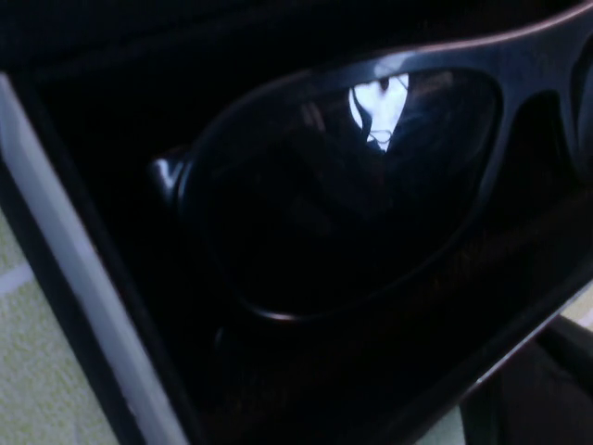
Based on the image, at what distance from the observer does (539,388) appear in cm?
7.7

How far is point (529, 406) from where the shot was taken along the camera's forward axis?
7.2 centimetres

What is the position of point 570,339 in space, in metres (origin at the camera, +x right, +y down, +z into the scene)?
(0.046, 0.018, 0.094)

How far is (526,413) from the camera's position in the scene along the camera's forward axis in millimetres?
70

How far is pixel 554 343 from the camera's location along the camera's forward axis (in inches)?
3.65

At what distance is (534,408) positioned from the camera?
0.071 metres

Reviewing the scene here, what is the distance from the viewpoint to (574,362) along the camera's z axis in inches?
3.44

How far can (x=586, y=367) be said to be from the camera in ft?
0.282

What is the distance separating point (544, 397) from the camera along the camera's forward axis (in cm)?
7.4

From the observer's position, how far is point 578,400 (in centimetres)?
7.3
